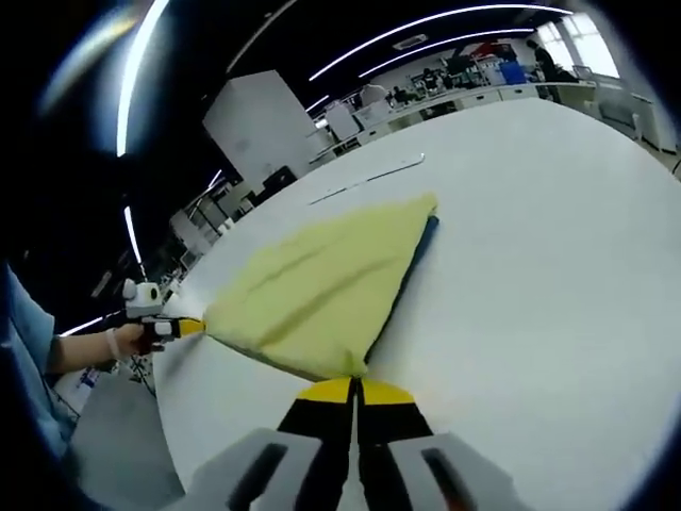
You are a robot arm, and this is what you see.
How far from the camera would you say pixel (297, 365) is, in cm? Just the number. 15.2
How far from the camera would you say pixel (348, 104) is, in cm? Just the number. 200.7
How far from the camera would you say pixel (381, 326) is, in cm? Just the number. 13.9
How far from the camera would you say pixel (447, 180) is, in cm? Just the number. 25.7
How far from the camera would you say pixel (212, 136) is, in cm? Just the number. 261.5
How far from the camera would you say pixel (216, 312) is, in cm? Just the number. 33.6
